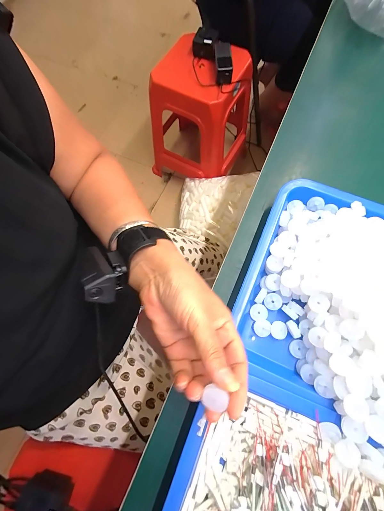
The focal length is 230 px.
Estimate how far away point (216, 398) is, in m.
0.18
